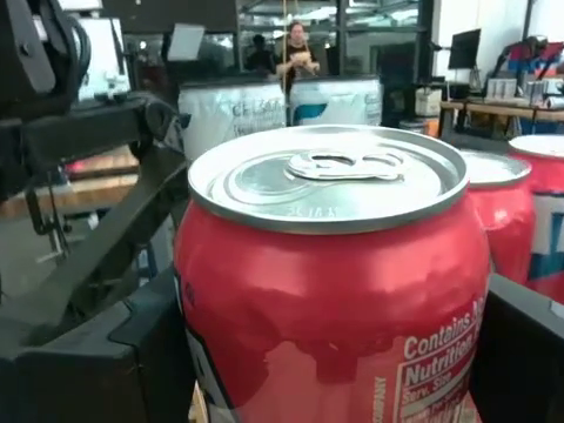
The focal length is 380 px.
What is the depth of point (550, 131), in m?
2.830
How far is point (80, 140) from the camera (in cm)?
29.9
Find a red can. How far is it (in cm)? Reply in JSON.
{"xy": [333, 248], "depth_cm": 5.6}
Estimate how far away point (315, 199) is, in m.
0.062
